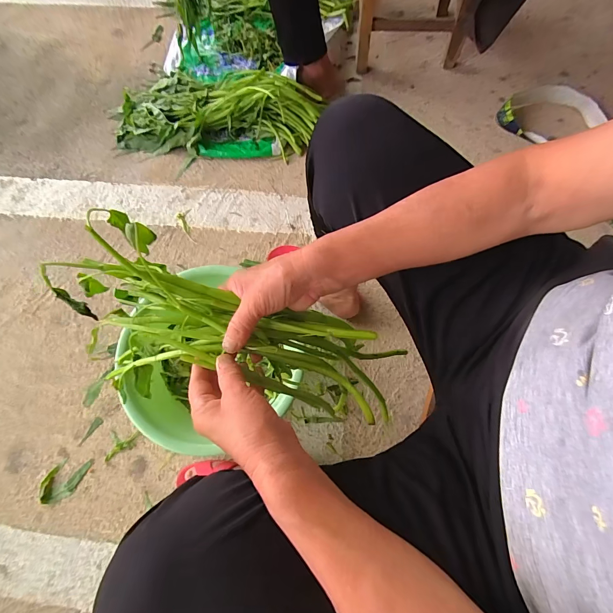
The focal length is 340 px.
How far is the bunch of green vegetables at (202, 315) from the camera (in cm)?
35.0
